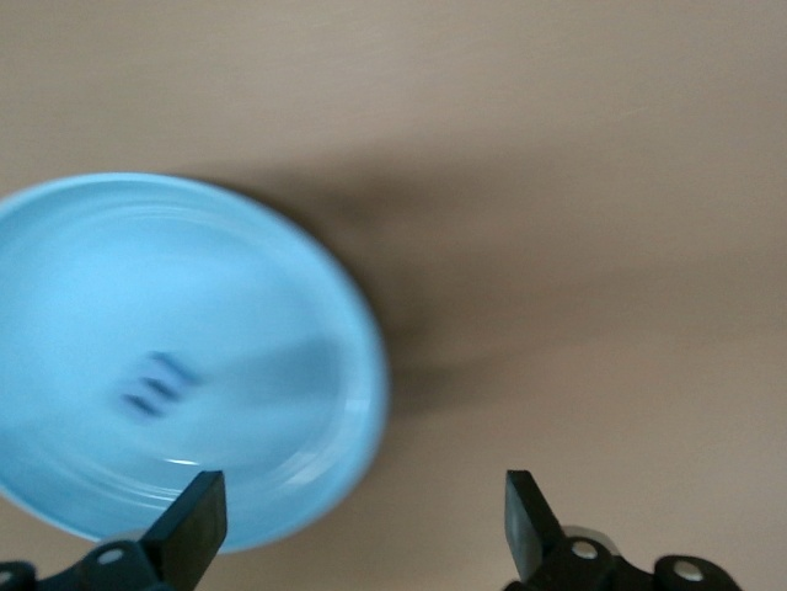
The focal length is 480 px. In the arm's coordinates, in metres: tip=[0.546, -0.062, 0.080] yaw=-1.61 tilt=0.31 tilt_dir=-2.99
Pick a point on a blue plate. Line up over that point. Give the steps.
Blue plate: at (185, 335)
Spot straight below the gripper: (366, 379)
Offset right in the image ≈ -0.085 m
Offset up in the image ≈ 0.021 m
Image right, in the arm's axes = (cos(yaw), sin(yaw)) = (cos(-1.61), sin(-1.61)) = (-0.039, -0.999)
Image up, in the arm's axes = (-sin(yaw), cos(yaw)) = (0.999, -0.039)
Move = offset right × image right + offset up × image up = -0.085 × (-0.039, -0.999) + 0.021 × (0.999, -0.039) = (0.024, 0.084) m
Target = tip + move = (0.546, -0.062) + (0.024, 0.084) = (0.570, 0.022) m
Distance to move = √(0.024² + 0.084²) = 0.087 m
Lined up already (within 0.02 m)? 0.087 ≥ 0.02, so no
